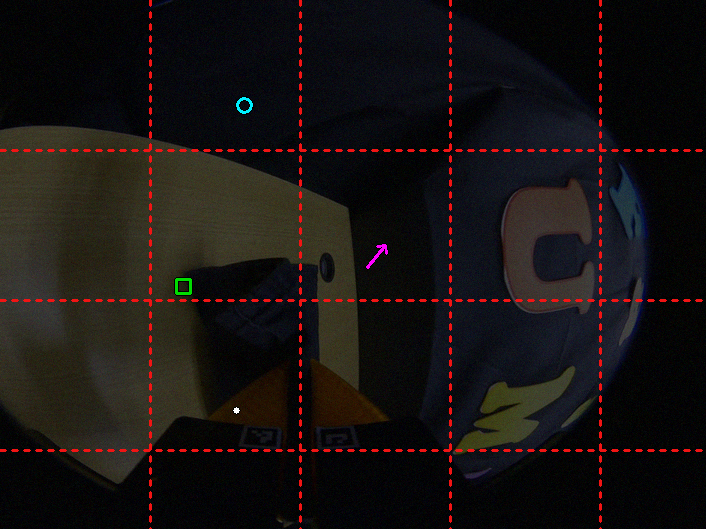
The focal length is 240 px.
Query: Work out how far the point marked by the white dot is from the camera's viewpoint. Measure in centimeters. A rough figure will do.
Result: 7 centimeters
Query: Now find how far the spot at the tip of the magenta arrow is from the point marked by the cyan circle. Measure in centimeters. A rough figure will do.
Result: 52 centimeters
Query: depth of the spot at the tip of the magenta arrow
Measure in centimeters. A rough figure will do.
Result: 51 centimeters
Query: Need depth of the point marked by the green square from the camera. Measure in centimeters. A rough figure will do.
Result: 17 centimeters
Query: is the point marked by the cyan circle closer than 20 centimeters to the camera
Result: no
